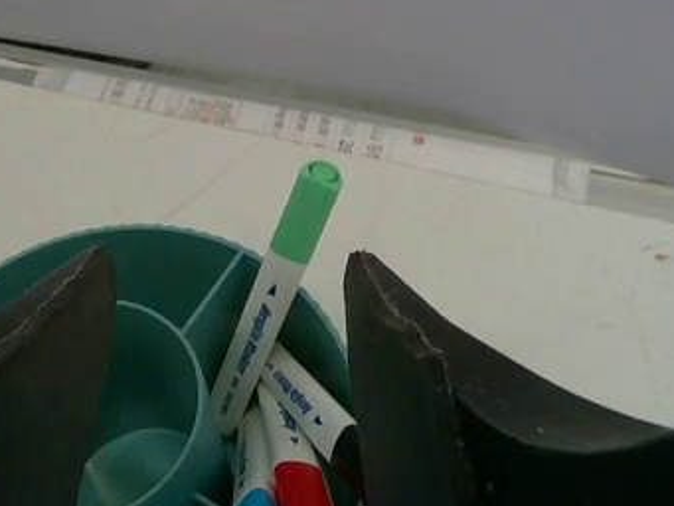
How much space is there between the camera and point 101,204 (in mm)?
384

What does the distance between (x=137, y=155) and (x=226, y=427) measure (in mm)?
192

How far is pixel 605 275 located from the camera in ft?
1.19

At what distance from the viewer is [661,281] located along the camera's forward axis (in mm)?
362

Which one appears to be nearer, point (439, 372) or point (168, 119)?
point (439, 372)

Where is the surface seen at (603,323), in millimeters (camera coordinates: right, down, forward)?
(114, 29, 350)

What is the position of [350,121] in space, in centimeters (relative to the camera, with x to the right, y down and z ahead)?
(0.7, -7.4, 43.4)

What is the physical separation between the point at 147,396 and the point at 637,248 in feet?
0.78

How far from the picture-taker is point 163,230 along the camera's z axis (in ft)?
0.84

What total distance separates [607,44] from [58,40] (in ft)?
1.07

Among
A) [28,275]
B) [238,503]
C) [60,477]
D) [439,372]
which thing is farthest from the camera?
[28,275]

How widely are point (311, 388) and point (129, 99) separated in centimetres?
27.1

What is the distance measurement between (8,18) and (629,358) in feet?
1.33

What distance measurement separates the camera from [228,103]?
0.44m

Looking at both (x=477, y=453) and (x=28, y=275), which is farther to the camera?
(x=28, y=275)

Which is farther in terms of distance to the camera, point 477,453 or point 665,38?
point 665,38

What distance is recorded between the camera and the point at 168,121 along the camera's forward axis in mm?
416

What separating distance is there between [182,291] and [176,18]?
22.5 cm

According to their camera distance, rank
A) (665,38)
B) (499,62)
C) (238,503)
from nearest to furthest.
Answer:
(238,503)
(665,38)
(499,62)

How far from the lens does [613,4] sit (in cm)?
35.5

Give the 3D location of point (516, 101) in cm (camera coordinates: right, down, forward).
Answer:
(9.5, -8.1, 41.8)

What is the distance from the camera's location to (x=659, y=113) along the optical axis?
1.303 ft

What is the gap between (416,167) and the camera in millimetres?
411
